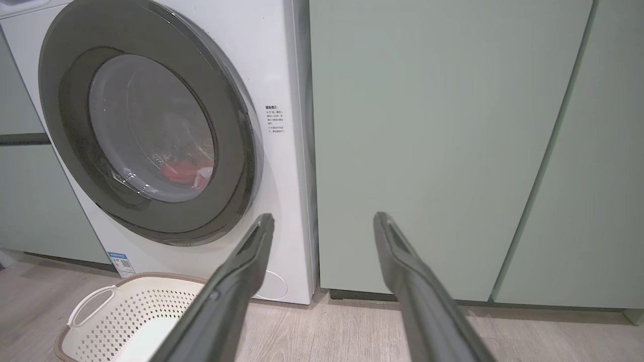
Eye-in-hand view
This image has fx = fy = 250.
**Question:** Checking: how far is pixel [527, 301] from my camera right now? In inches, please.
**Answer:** 23.7 inches

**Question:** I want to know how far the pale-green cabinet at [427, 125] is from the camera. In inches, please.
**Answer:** 17.6 inches

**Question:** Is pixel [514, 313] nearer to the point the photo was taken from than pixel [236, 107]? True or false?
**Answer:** False

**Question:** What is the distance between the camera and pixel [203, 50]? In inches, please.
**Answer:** 15.3 inches

